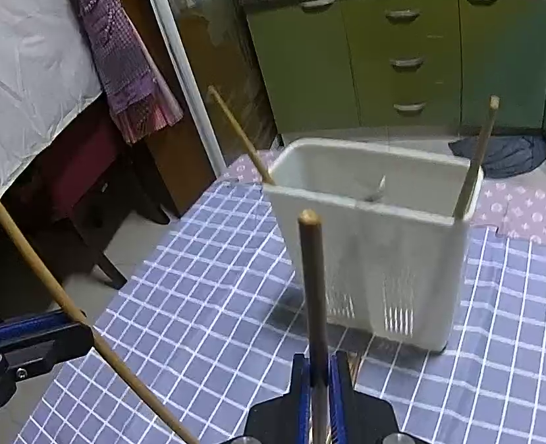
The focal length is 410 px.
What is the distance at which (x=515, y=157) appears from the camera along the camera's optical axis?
156.1 centimetres

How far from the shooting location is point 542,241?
0.367 metres

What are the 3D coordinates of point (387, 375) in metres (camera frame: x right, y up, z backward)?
(0.095, -0.127, -0.312)

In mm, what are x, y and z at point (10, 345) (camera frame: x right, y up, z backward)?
(-120, -51, -149)

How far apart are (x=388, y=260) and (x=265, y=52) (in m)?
1.634

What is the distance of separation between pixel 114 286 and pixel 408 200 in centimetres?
154.9

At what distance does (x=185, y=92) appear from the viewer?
1.250 m

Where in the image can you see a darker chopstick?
(312, 284)

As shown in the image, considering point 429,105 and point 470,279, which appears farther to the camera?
point 429,105

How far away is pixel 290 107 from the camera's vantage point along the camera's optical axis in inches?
74.12

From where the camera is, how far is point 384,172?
28.5 centimetres

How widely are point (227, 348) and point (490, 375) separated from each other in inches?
9.53

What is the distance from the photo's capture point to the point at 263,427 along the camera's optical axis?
85mm

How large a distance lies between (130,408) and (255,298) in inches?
6.77

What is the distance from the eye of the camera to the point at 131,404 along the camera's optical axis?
13.86 inches

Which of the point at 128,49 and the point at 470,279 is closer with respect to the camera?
the point at 470,279

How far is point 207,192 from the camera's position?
0.588 m

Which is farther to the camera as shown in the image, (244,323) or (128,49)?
(128,49)
